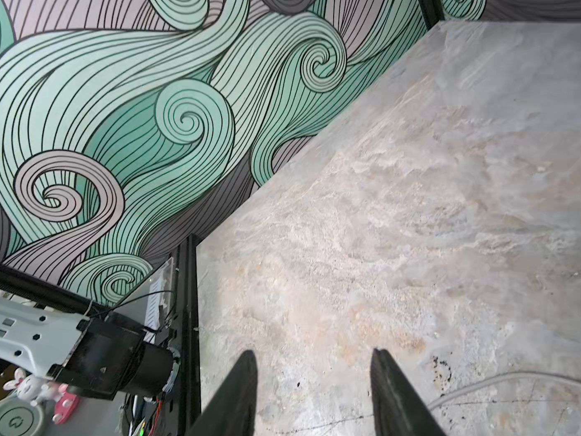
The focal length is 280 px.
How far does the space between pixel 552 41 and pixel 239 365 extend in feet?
1.773

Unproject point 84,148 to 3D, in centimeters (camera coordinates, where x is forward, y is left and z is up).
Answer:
(56.5, 39.1, 12.5)

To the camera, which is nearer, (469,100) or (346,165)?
(469,100)

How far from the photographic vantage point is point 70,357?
1.165 feet

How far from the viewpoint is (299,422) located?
30.3 centimetres

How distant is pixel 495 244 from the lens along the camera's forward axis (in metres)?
0.270

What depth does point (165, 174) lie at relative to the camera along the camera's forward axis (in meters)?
0.630

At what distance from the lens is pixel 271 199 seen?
580mm

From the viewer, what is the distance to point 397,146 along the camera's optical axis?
433mm

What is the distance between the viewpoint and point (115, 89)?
0.527 m

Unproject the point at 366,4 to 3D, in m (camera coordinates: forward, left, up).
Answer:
(0.554, -0.160, 0.417)

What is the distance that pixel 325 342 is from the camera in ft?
1.091

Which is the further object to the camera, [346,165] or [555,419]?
[346,165]

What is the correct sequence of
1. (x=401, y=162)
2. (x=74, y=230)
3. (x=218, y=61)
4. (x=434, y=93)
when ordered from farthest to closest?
(x=74, y=230), (x=218, y=61), (x=434, y=93), (x=401, y=162)

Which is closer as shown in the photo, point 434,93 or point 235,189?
point 434,93

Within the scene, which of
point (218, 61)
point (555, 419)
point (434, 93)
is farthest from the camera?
point (218, 61)

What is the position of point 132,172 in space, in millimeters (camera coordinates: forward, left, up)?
(609, 326, 91)

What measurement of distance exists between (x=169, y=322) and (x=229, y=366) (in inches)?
7.54

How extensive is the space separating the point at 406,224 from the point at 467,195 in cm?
7.6

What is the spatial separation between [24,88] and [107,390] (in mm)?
471

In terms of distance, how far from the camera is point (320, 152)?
1.847ft

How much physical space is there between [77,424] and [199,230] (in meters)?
0.394

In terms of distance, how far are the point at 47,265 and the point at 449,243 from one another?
80.0 cm
